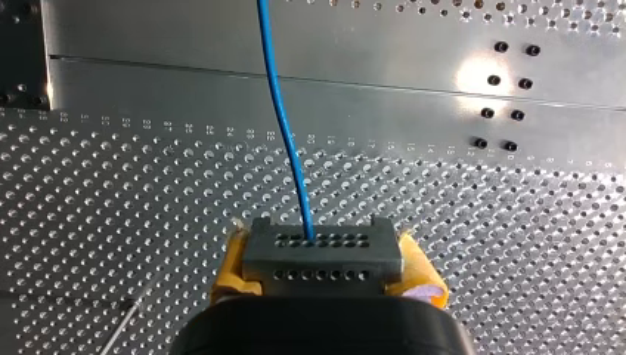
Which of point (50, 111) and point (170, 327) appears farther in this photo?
point (170, 327)

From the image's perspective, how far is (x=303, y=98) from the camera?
42.5 centimetres

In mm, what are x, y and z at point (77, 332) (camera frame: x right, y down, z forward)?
(-270, 161, 507)

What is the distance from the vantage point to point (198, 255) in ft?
1.572

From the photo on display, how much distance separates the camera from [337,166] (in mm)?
446

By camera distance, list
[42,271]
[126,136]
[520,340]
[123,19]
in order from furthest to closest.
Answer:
[520,340], [42,271], [126,136], [123,19]

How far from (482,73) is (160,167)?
32.5cm

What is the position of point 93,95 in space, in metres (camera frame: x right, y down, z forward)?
(-0.210, -0.090, 0.424)

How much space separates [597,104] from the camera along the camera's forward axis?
429 mm

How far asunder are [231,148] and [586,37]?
34.9 cm

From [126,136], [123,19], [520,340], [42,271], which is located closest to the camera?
[123,19]

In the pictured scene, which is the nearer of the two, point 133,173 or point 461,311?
point 133,173

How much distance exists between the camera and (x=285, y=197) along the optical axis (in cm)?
45.8

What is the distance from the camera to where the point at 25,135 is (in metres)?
0.435

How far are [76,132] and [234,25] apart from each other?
18.7 centimetres

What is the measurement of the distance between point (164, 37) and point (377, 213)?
0.874 ft

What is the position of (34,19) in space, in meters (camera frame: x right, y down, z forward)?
(-0.251, -0.152, 0.398)

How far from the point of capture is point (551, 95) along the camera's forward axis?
1.398 feet

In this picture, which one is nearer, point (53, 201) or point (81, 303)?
point (53, 201)

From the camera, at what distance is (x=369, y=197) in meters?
0.458

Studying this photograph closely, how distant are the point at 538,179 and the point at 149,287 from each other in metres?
0.425

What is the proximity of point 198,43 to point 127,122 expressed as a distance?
4.08 inches

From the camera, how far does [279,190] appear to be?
0.456 m
